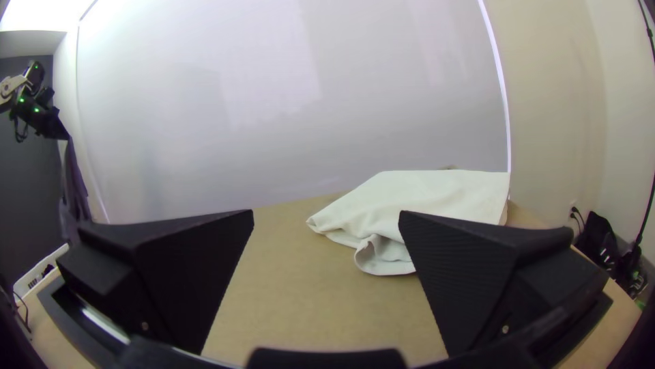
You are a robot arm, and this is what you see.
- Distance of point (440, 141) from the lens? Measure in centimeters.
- ~64.4 centimeters
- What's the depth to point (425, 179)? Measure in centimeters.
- ~38.1 centimeters
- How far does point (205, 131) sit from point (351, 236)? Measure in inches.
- ~22.6 inches
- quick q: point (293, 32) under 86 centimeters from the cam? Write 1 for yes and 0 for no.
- 1
